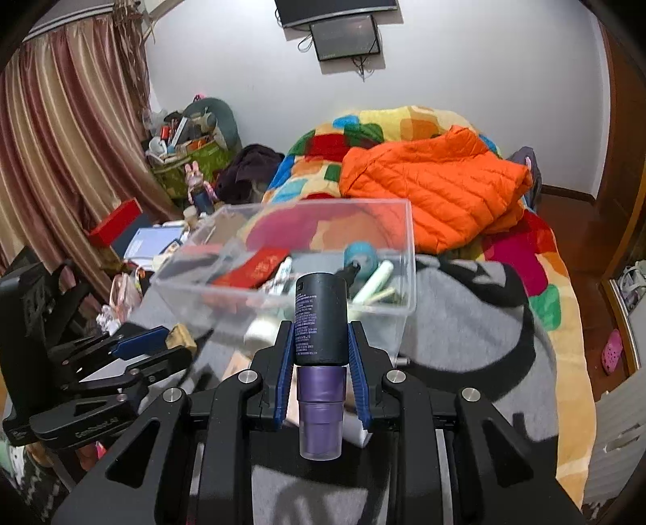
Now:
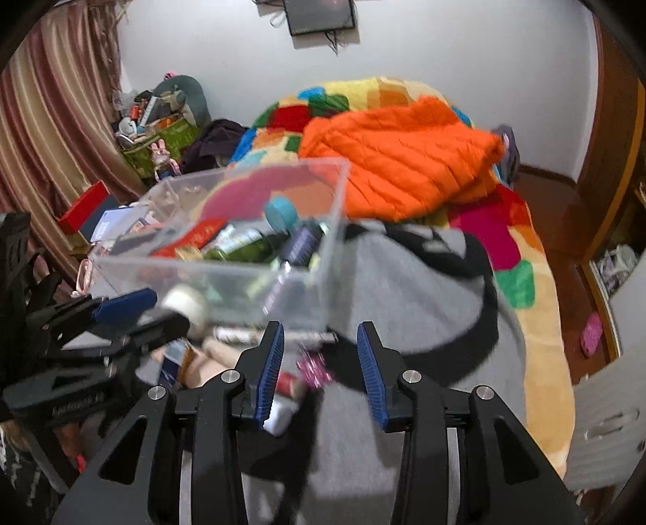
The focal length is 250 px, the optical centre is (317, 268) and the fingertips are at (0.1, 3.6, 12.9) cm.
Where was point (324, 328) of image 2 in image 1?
[396, 353]
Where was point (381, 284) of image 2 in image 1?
[440, 313]
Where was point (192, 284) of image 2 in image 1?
[270, 315]
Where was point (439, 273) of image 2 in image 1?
[487, 303]
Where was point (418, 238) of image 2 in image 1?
[467, 271]
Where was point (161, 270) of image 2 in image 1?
[229, 299]
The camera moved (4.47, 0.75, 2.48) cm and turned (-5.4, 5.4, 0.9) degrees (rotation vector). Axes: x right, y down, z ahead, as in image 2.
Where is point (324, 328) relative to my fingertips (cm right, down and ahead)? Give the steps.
Match in image 1: (396, 353)
Lens distortion: too large to triangulate
Depth by eye ≈ 18.3 cm
Right of the camera = (x − centre x) × depth / focal length = (324 − 317) × 18.3 / 250 = 0.5 cm
Down from the camera = (y − centre y) × depth / focal length = (328 − 268) × 18.3 / 250 = 4.4 cm
From the fingertips = (right, down, depth) − fingertips = (0.5, 4.4, 18.3) − (0.1, 3.6, 12.9) = (0.4, 0.8, 5.4) cm
Would closing now pinch that exact spot? no
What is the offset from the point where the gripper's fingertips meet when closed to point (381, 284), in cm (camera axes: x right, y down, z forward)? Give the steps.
Match in image 1: (440, 313)
Lens distortion: too large to triangulate
Depth by eye ≈ 21.2 cm
Right of the camera ≈ 5.6 cm
Down from the camera ≈ 1.5 cm
From the fingertips = (right, down, depth) − fingertips = (5.6, 1.5, 21.2) − (0.1, 3.6, 12.9) = (5.5, -2.1, 8.3) cm
Would closing now pinch that exact spot? no
